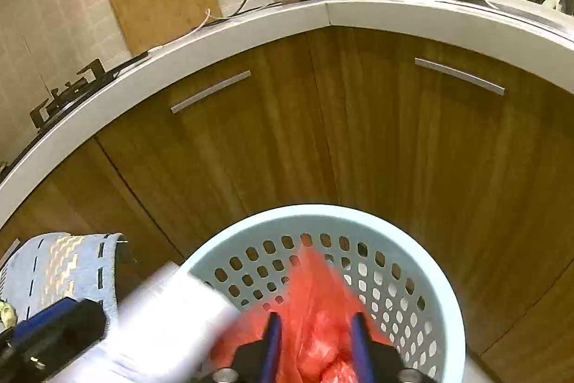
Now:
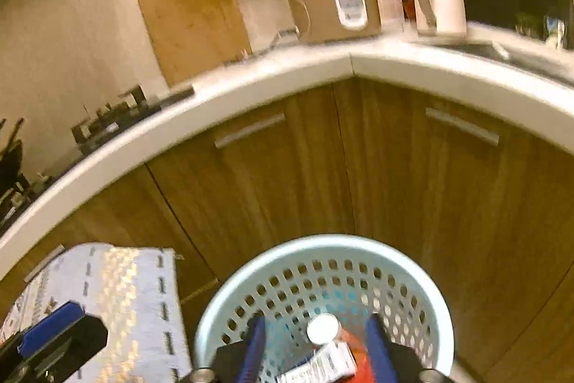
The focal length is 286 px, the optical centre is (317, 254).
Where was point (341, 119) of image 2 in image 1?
[317, 76]
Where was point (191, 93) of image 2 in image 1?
[147, 54]
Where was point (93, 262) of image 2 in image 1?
[39, 256]
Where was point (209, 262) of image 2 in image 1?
[174, 242]
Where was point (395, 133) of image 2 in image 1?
[380, 88]
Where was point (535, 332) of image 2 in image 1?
[541, 312]
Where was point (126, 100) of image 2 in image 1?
[84, 76]
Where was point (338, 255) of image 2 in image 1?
[316, 229]
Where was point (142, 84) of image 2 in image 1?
[106, 59]
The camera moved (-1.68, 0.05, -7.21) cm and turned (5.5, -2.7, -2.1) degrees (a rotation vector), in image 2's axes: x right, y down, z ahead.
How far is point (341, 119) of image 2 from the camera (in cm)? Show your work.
Same point in image 1: (317, 76)
Lens distortion: too large to triangulate
Depth ≈ 57.6 cm
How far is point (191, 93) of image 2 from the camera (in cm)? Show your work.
Same point in image 1: (147, 54)
Lens distortion: too large to triangulate
Depth ≈ 43.5 cm
